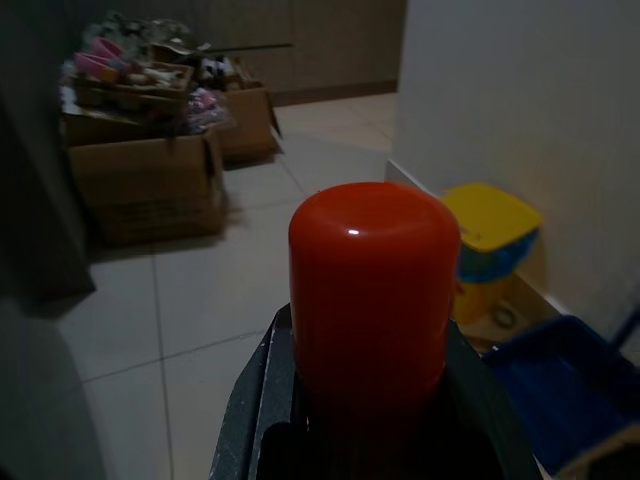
i wonder if the red-capped container @ (x=356, y=237) is wider than 11 mm yes
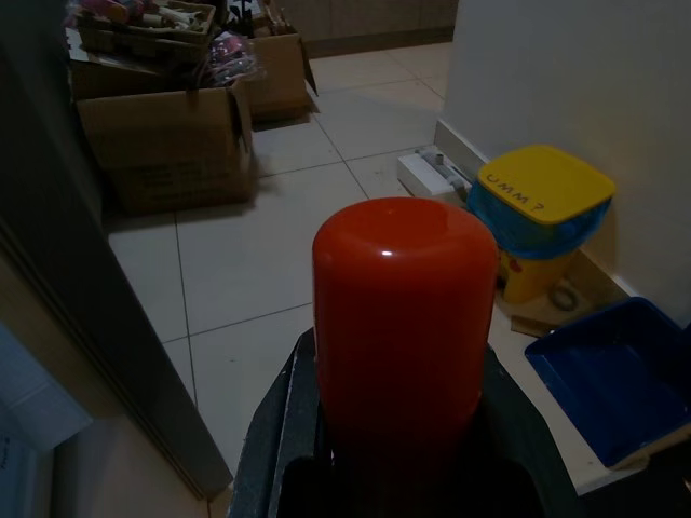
i wonder if the red container @ (x=406, y=264) is wider than 14 mm yes
